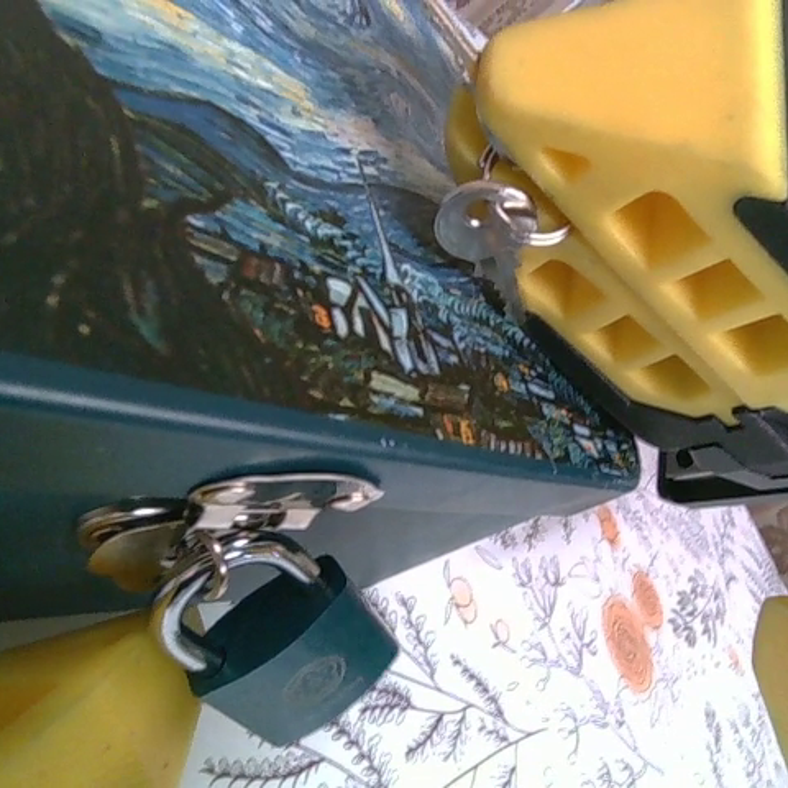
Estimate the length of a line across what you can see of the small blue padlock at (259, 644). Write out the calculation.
True size ≈ 2.3 cm
Edges: (196, 693), (347, 578)
Apparent size = √((347 − 196)² + (693 − 578)²) = 190 px
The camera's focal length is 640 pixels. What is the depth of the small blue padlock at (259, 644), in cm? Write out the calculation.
Distance from the camera = focal length × true size ÷ apparent size = 640 × 2.3 ÷ 190 = 7.7 cm
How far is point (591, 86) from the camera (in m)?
0.077
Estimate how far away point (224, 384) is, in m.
0.057
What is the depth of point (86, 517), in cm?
6.8
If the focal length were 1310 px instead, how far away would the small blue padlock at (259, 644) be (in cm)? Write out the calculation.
Distance from the camera = focal length × true size ÷ apparent size = 1310 × 2.3 ÷ 190 = 15.9 cm
